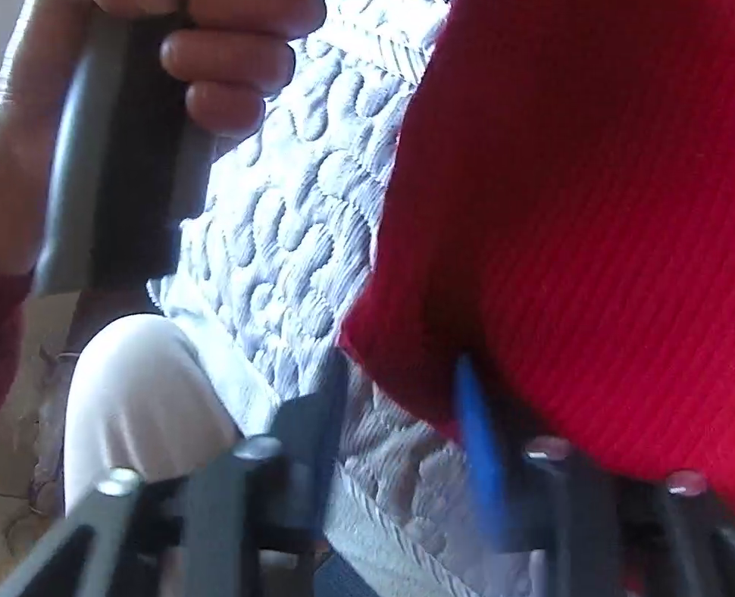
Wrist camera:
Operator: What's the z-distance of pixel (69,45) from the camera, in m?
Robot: Around 0.093 meters.
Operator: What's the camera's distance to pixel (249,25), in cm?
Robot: I'd estimate 10.3 centimeters.
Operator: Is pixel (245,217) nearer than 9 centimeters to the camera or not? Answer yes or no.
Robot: no
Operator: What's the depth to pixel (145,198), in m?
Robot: Somewhere near 0.109 meters.
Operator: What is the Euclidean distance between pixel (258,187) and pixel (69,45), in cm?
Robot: Somewhere around 11.4 centimeters.
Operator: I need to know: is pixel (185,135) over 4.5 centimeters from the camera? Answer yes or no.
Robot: yes
